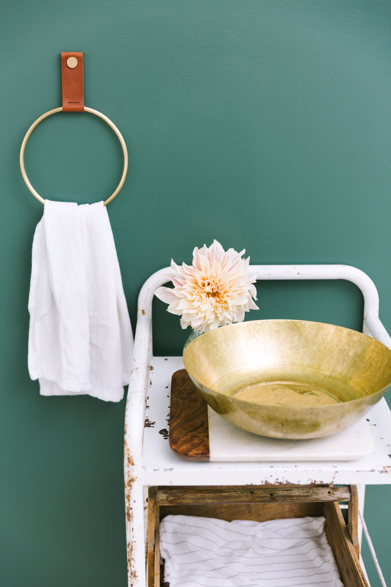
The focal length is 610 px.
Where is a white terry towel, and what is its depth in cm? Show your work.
Location: (77, 305)
Edges: (70, 203), (84, 393)
Size in the image = √((84 − 70)² + (393 − 203)²) = 191 px
Actual size ≈ 33.0 cm
Distance = focal length × actual size ÷ size in the image = 610 × 33.0 ÷ 191 = 105.4 cm
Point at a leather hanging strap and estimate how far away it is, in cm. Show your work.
Location: (72, 82)
Edges: (71, 51), (74, 111)
Size in the image = √((74 − 71)² + (111 − 51)²) = 60 px
Actual size ≈ 10.0 cm
Distance = focal length × actual size ÷ size in the image = 610 × 10.0 ÷ 60 = 101.7 cm
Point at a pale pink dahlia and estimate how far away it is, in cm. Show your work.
Location: (211, 289)
Edges: (165, 302), (254, 275)
Size in the image = √((254 − 165)² + (302 − 275)²) = 93 px
Actual size ≈ 14.3 cm
Distance = focal length × actual size ÷ size in the image = 610 × 14.3 ÷ 93 = 93.8 cm
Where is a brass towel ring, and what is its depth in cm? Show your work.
Location: (91, 112)
Edges: (21, 149), (126, 152)
Size in the image = √((126 − 21)² + (152 − 149)²) = 105 px
Actual size ≈ 17.8 cm
Distance = focal length × actual size ÷ size in the image = 610 × 17.8 ÷ 105 = 103.4 cm
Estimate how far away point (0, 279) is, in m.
1.12
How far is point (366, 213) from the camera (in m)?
1.08
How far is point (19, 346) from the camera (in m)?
1.15
